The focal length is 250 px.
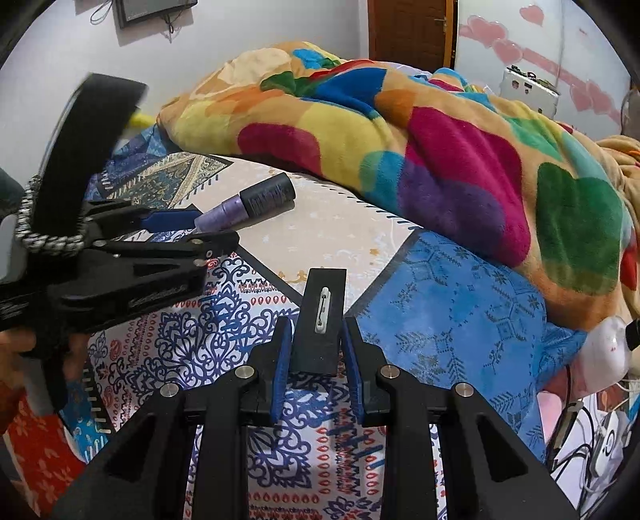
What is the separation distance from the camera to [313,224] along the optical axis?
0.193 metres

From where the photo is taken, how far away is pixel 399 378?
71 mm

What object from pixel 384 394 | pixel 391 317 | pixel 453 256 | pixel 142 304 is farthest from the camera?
pixel 453 256

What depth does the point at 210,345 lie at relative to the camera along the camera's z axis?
0.140 metres

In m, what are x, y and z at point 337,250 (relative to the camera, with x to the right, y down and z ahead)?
(0.018, -0.011, 0.175)

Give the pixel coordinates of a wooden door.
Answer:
(407, 28)

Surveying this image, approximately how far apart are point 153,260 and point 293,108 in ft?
0.917

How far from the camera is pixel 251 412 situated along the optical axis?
62mm

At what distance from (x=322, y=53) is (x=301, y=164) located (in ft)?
1.708

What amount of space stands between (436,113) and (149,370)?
353 mm

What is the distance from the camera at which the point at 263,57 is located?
1.380 ft

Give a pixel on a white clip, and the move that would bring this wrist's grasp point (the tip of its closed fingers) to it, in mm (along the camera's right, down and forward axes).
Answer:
[322,315], offset (4, -10, -2)

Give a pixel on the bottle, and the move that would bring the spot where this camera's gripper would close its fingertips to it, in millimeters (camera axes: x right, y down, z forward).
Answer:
[248,204], offset (-53, -86, 59)

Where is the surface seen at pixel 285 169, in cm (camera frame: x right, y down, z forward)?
(-3.5, -12.1, 29.4)

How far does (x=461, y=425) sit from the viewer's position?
4.8 cm

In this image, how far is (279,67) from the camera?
403 millimetres

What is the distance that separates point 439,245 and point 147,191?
355 millimetres

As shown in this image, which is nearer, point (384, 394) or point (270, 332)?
point (384, 394)

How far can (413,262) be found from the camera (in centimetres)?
16.4

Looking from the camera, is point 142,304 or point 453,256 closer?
point 142,304
